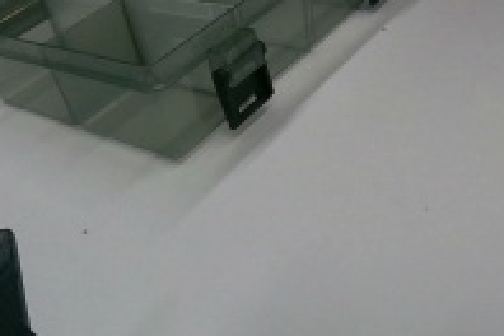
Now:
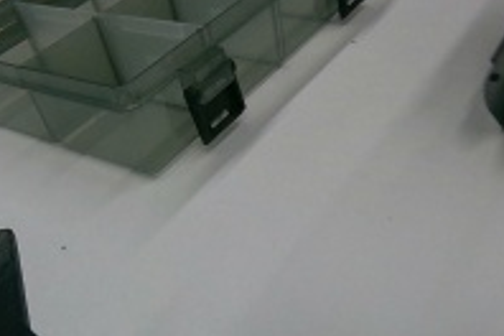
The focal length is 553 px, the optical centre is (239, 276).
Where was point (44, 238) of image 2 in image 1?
[64, 221]
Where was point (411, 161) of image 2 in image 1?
[446, 151]
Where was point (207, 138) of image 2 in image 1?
[234, 123]
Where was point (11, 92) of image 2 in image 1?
[32, 72]
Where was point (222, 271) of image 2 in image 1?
[250, 259]
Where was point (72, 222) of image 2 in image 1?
[93, 206]
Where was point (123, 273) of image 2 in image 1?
[146, 259]
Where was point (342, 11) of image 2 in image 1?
out of view
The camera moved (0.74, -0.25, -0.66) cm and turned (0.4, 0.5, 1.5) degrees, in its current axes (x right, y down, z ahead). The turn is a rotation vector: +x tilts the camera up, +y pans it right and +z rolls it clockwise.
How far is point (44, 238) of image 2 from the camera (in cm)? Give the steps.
Match in image 1: (64, 221)
Lens distortion: small
With the camera's turn undone = (64, 221) rotated by (-0.4, -0.5, -1.5) degrees = (57, 229)
Parallax in x = 57 - 44 = 13 px
Pixels from centre = 57 - 239 = -182 px
Depth = (focal length * move right - pixels from centre * move ahead) / parallax = (553 * 0.74 - (-182) * (-0.66)) / 13 = (409.22 - 120.12) / 13 = 289.1 / 13 = 22.2 cm
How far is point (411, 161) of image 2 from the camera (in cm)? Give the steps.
Match in image 1: (446, 151)
Lens distortion: small
With the camera's turn undone = (446, 151) rotated by (-0.4, -0.5, -1.5) degrees = (437, 150)
Parallax in x = 437 - 411 = 26 px
Pixels from centre = 437 - 239 = 198 px
Depth = (focal length * move right - pixels from centre * move ahead) / parallax = (553 * 0.74 - 198 * (-0.66)) / 26 = (409.22 - (-130.68)) / 26 = 539.9 / 26 = 20.8 cm
